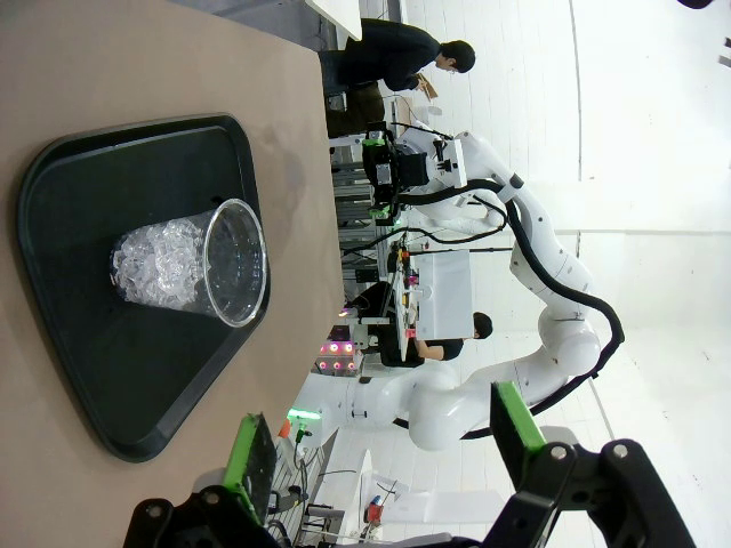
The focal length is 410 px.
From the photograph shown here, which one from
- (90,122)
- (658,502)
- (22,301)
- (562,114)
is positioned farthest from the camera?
(562,114)

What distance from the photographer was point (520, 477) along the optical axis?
104 millimetres

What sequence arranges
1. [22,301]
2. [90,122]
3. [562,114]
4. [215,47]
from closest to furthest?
1. [22,301]
2. [90,122]
3. [215,47]
4. [562,114]

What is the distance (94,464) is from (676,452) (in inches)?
135.85

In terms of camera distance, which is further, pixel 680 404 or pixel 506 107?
pixel 506 107

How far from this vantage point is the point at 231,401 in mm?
480

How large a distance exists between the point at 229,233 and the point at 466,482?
2920mm

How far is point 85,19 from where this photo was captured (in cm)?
20.2

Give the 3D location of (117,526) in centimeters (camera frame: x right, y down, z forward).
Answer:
(-22.3, 19.9, 26.6)

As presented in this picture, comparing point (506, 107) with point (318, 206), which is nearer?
point (318, 206)

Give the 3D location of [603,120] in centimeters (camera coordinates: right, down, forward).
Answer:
(214.0, -165.5, 321.6)

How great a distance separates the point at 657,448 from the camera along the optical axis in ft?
8.143

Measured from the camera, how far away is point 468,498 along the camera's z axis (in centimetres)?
116.5

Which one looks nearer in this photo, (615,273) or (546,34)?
(546,34)

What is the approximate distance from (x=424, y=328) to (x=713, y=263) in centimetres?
355.1

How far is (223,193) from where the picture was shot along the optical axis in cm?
44.9

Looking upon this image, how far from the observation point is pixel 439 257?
281.6cm

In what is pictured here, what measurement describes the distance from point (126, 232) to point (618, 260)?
4417 mm

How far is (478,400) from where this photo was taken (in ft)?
2.661

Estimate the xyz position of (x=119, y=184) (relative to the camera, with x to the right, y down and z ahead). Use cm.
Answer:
(-20.9, -9.2, 28.2)

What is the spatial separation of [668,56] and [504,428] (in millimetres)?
4445

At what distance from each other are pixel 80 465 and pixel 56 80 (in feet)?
0.928

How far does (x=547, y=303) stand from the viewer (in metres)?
0.769
